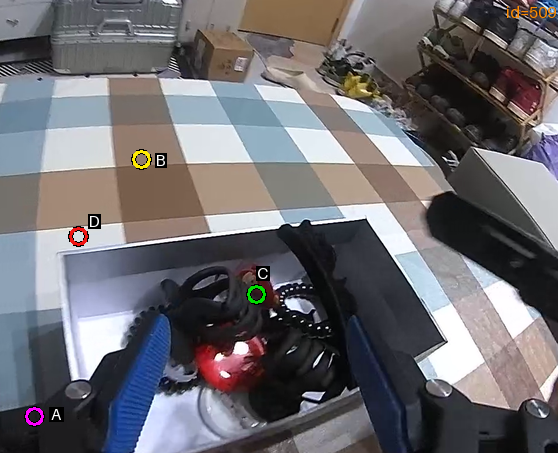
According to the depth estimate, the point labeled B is 28.8 centimetres from the camera.
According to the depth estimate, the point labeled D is 21.6 centimetres from the camera.
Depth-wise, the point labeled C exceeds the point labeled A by 14.9 centimetres.
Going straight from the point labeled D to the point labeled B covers 9.7 centimetres.
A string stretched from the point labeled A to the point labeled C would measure 15.5 centimetres.
